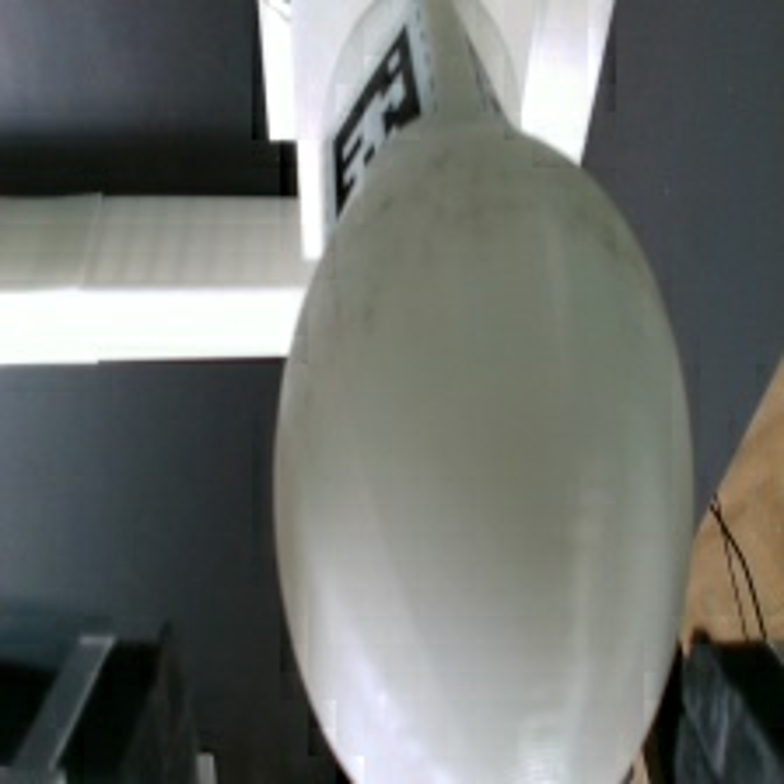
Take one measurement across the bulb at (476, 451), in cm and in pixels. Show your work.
Actual span ≈ 5.4 cm
Opposite edges: (278, 451), (687, 451)
Apparent span = 687 - 278 = 409 px
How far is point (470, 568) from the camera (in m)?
0.061
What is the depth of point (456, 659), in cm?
6.0
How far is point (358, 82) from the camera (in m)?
0.114
